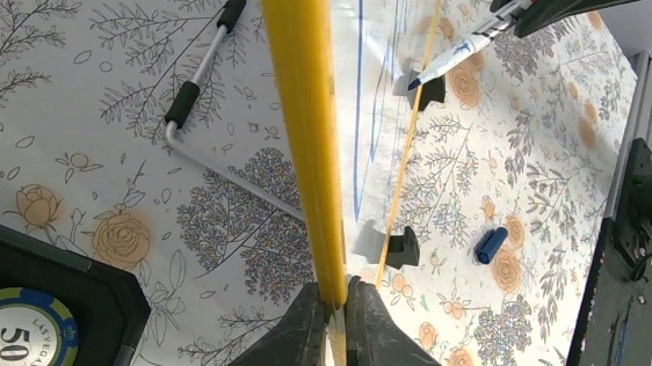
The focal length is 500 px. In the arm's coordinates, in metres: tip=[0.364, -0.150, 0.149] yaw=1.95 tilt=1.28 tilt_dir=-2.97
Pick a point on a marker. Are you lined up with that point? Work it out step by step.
Marker: at (501, 19)
Spot straight below the gripper: (189, 341)
Error right in the image ≈ 0.078 m
Error up in the image ≈ 0.136 m
Image right, in the arm's axes = (cos(yaw), sin(yaw)) = (cos(1.95), sin(1.95)) = (-0.370, 0.929)
Image up, in the arm's axes = (-sin(yaw), cos(yaw)) = (-0.929, -0.370)
Move = error right × image right + error up × image up = 0.078 × (-0.370, 0.929) + 0.136 × (-0.929, -0.370) = (-0.155, 0.022) m
Target = tip + move = (0.364, -0.150) + (-0.155, 0.022) = (0.209, -0.128) m
Length of the move = √((-0.155)² + 0.022²) = 0.157 m
Lined up (within 0.02 m)? 0.157 ≥ 0.02, so no
